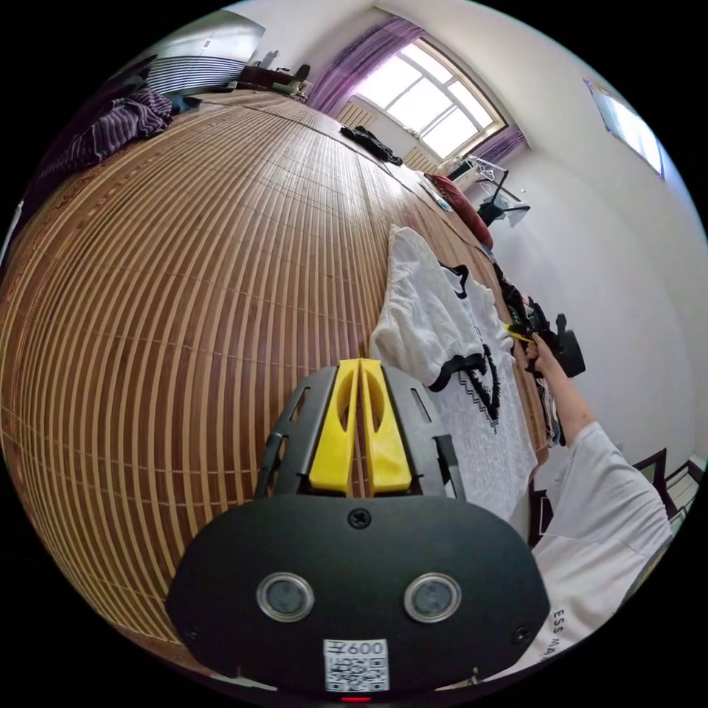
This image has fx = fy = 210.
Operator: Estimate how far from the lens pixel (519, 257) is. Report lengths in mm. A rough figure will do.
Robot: About 2901 mm from the camera.
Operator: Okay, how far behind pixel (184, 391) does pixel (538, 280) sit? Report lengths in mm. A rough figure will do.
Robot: 2566 mm, approximately.
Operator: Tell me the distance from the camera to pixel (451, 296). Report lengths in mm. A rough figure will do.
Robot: 420 mm from the camera.
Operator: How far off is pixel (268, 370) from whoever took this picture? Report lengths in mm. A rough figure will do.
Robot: I'd say 177 mm.
